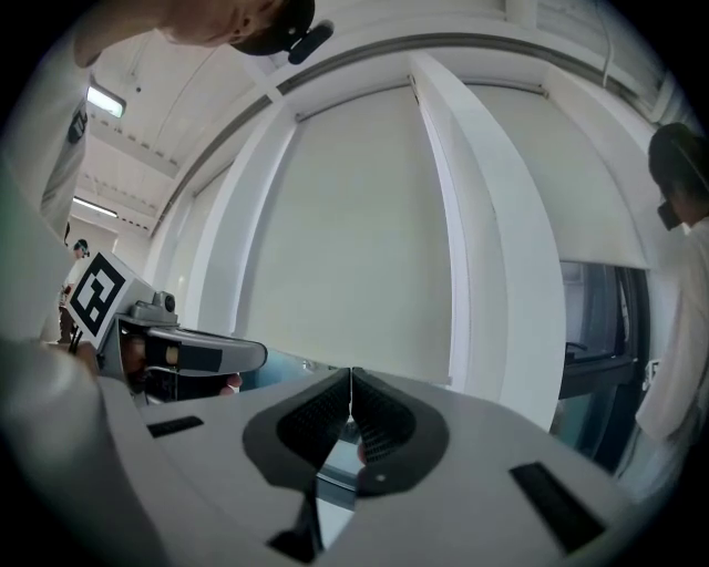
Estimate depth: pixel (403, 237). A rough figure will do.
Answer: 16 inches
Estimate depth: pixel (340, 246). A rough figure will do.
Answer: 19 inches
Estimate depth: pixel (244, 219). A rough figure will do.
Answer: 25 inches
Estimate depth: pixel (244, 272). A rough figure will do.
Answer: 25 inches
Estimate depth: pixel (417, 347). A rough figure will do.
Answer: 14 inches
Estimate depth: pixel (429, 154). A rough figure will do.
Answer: 17 inches
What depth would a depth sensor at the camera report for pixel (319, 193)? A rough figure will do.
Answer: 22 inches
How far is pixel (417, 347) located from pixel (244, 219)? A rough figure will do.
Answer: 32 inches
